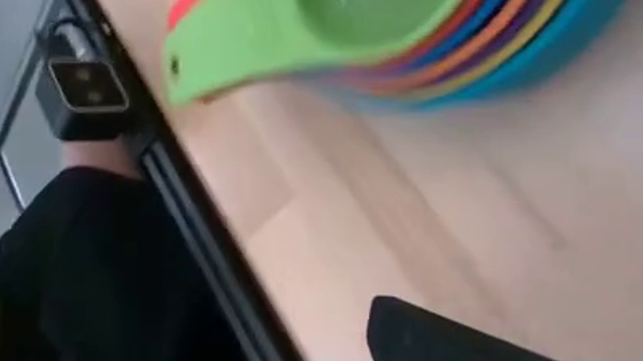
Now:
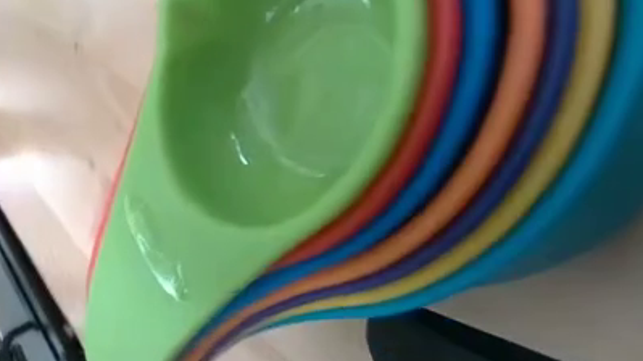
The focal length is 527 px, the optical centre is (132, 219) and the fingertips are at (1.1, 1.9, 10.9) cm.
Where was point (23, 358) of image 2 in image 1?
[67, 43]
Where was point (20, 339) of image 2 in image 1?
[63, 28]
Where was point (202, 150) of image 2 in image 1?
out of view
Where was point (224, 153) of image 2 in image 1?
out of view
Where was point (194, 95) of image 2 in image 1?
out of view
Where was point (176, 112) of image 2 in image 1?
out of view
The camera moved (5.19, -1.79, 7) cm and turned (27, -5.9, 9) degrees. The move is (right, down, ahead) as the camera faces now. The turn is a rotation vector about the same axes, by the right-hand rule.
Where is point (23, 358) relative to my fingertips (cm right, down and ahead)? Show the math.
Match in image 1: (67, 43)
Lens distortion: small
Without the rotation = (67, 43) rotated by (-27, 5.9, -9) degrees = (118, 305)
Parallax in x = 118 - 23 = 95 px
Pixels from centre = 118 - 132 = -14 px
Depth = (focal length * move right - pixels from centre * move ahead) / parallax = (527 * 5.19 - (-14) * 7) / 95 = (2735.13 - (-98)) / 95 = 2833.13 / 95 = 29.8 cm
Right of the camera = (x - centre x) * depth / focal length = (23 - 132) * 29.8 / 527 = -6.2 cm
Down from the camera = (y - centre y) * depth / focal length = (358 - 219) * 29.8 / 527 = 7.9 cm
Offset = (right, down, depth) - fingertips = (-6.2, 7.9, 29.8) - (1.1, 1.9, 10.9) = (-7.3, 6.0, 18.9) cm
If I closed now, would that point be between the fingertips? no
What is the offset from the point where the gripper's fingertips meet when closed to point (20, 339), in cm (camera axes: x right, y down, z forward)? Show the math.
Match in image 1: (63, 28)
Lens distortion: small
Without the rotation = (63, 28) rotated by (-27, 5.9, -9) degrees = (112, 292)
Parallax in x = 112 - 20 = 92 px
Pixels from centre = 112 - 132 = -20 px
Depth = (focal length * move right - pixels from centre * move ahead) / parallax = (527 * 5.19 - (-20) * 7) / 92 = (2735.13 - (-140)) / 92 = 2875.13 / 92 = 31.3 cm
Right of the camera = (x - centre x) * depth / focal length = (20 - 132) * 31.3 / 527 = -6.7 cm
Down from the camera = (y - centre y) * depth / focal length = (339 - 219) * 31.3 / 527 = 7.1 cm
Offset = (right, down, depth) - fingertips = (-6.7, 7.1, 31.3) - (1.1, 1.9, 10.9) = (-7.8, 5.2, 20.4) cm
If I closed now, would that point be between the fingertips? no
